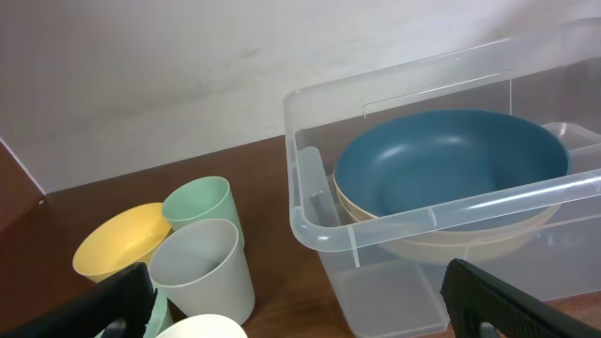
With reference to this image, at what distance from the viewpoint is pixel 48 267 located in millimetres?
429

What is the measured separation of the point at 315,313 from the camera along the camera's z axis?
0.273 m

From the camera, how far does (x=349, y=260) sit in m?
0.186

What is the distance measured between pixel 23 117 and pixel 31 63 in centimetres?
11.3

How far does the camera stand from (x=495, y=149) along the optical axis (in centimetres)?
32.9

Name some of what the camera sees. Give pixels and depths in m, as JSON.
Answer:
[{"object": "blue bowl", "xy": [441, 163], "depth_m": 0.359}]

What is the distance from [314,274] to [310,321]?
51 mm

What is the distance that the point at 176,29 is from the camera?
0.519 m

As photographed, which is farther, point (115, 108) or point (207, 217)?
point (115, 108)

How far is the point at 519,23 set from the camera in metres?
0.554

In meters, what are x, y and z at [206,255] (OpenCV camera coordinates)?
(-0.092, 0.083, 0.293)

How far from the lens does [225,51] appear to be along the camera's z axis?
0.538 meters

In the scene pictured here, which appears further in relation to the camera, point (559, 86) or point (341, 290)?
point (559, 86)

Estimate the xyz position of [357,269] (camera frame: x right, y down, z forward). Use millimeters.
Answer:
(35, 63, 191)

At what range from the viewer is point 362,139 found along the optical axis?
369 mm

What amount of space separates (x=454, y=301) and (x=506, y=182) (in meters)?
0.266

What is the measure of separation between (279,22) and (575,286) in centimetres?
51.2

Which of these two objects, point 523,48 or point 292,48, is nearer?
point 523,48
